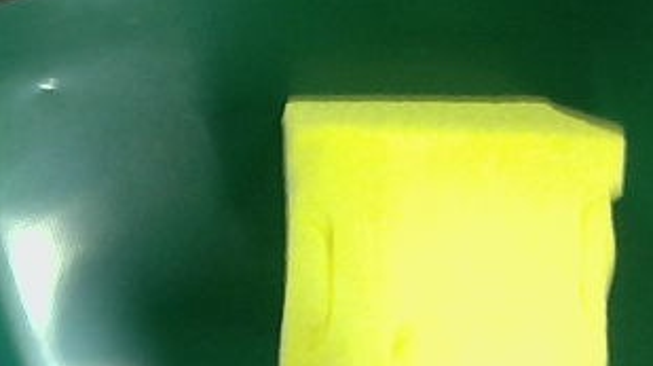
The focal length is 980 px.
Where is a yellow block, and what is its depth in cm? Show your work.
Location: (453, 233)
Edges: (287, 277), (608, 287)
Apparent size = sqrt((608 - 287)^2 + (287 - 277)^2) = 321 px
Actual size: about 6.4 cm
Distance from the camera = focal length * actual size / apparent size = 980 * 6.4 / 321 = 19.5 cm
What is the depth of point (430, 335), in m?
0.196
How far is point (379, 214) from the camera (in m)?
0.196
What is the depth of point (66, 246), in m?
0.236
